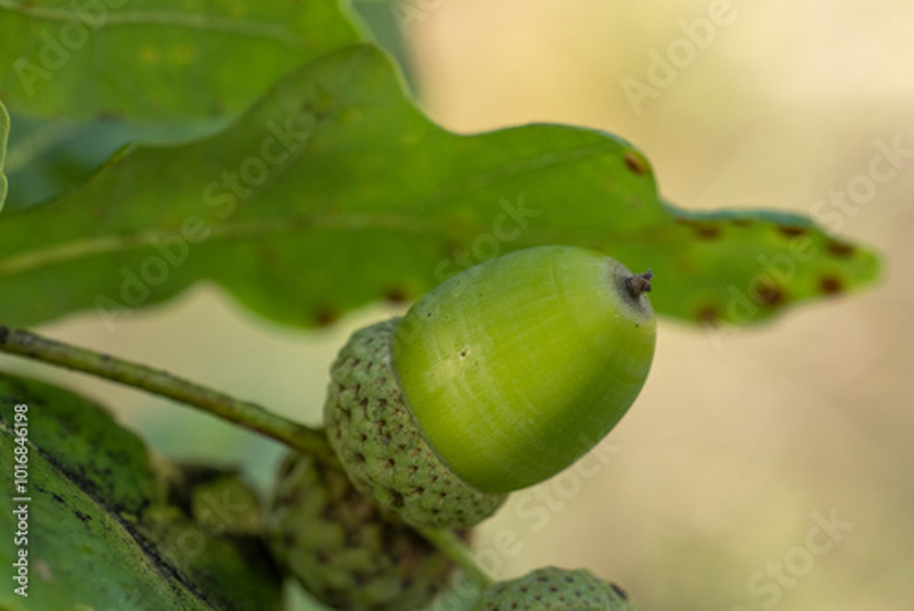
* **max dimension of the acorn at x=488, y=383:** 2.8 centimeters
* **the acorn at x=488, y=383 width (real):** 1.7 centimeters
